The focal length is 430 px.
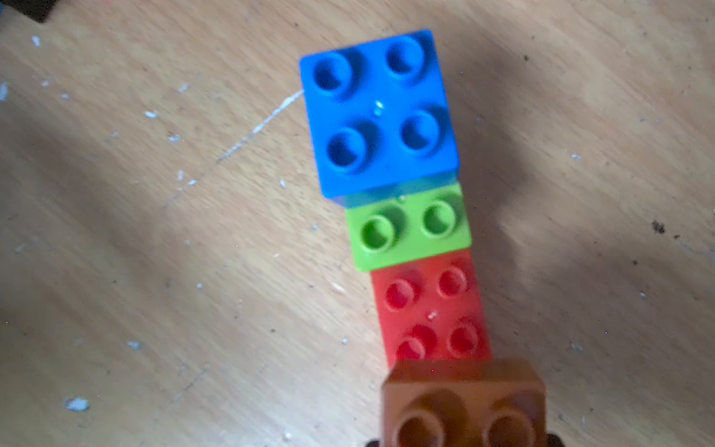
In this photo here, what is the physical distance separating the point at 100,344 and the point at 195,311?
34 millimetres

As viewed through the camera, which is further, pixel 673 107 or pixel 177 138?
pixel 177 138

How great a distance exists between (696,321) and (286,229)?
5.85 inches

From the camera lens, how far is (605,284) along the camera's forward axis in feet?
0.45

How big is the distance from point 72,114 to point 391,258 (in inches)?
5.42

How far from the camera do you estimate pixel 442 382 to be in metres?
0.08

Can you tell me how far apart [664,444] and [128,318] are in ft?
0.62

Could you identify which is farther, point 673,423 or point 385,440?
point 673,423

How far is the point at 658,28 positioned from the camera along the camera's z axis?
0.466ft

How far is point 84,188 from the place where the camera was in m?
0.18

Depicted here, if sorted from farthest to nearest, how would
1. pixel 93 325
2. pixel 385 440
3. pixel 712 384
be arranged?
1. pixel 93 325
2. pixel 712 384
3. pixel 385 440

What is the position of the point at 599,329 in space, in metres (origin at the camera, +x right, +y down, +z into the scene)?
(0.085, 0.035, 0.137)

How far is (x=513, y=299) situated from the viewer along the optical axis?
14.4 cm

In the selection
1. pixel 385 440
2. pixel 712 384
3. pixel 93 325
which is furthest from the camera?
pixel 93 325

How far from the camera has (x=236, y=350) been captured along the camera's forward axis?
0.529ft

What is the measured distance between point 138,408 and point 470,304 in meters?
0.12

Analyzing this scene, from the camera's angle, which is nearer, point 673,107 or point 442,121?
point 442,121

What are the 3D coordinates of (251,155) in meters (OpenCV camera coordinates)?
(-0.036, -0.023, 0.167)

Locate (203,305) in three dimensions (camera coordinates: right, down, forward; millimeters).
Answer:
(-51, 27, 165)

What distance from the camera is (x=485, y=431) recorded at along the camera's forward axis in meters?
0.07

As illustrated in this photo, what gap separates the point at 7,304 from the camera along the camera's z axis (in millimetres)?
178

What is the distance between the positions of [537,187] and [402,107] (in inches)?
2.89

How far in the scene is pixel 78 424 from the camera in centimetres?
16.9
